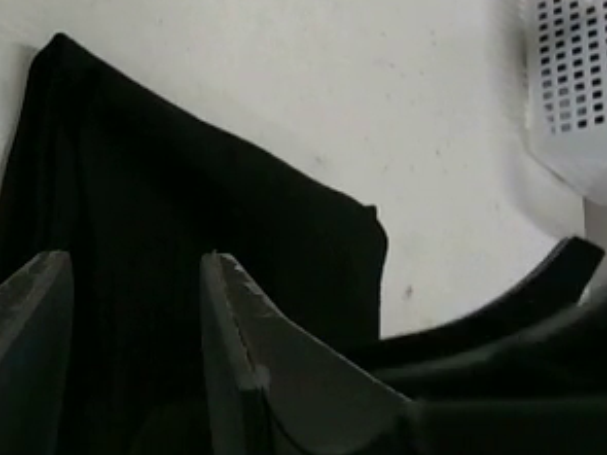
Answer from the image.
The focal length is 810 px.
[request] Say the depth of pixel (208, 441).
[reply] 6.8 inches.
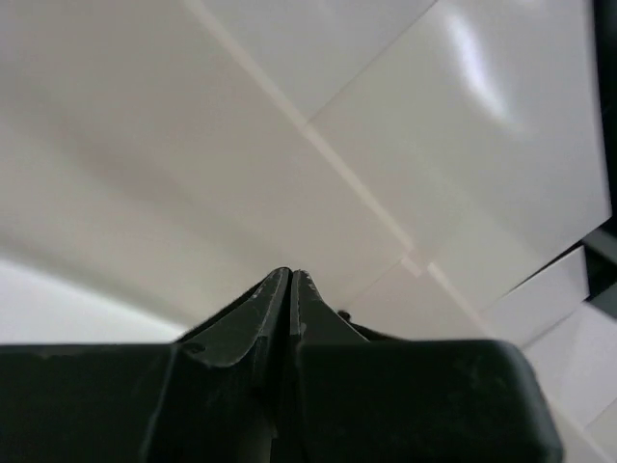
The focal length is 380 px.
[request] Say the depth of pixel (343, 285).
[reply] 43.0 inches.
